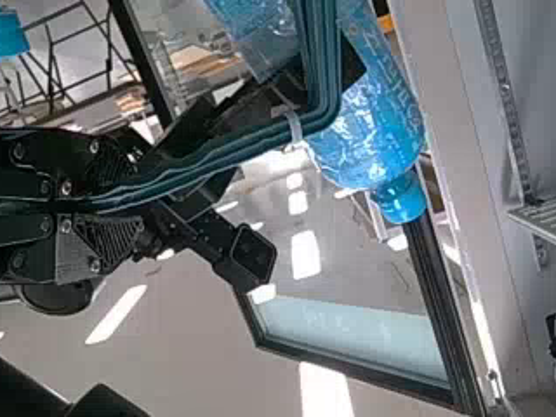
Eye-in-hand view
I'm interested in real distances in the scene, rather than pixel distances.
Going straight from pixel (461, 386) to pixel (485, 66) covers 77.5 centimetres.
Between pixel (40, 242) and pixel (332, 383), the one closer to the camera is pixel (40, 242).
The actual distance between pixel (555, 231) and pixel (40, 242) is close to 76.1 centimetres.
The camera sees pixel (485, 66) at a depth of 68.5 centimetres.
